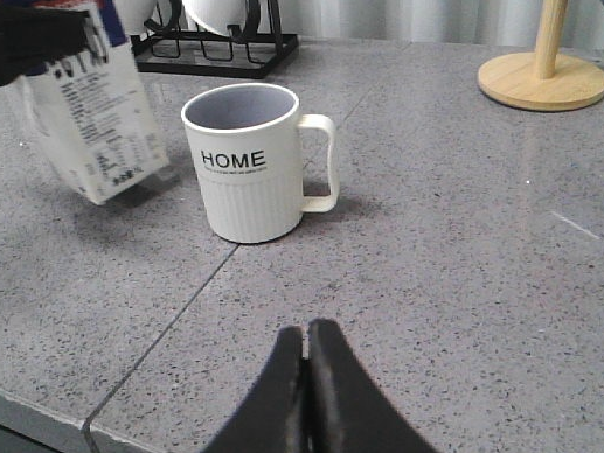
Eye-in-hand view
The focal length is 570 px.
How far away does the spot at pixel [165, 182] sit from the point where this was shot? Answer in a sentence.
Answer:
The spot at pixel [165, 182] has a depth from the camera of 51.3 centimetres.
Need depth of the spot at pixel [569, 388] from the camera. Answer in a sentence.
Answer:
The spot at pixel [569, 388] is at a depth of 30.9 centimetres.
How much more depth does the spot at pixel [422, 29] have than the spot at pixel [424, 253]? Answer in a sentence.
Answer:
The spot at pixel [422, 29] sits deeper in the scene than the spot at pixel [424, 253], by 35.6 centimetres.
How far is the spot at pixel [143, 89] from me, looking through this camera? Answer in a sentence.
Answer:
The depth at the spot at pixel [143, 89] is 43.6 centimetres.
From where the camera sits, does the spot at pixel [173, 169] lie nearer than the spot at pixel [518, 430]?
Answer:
no
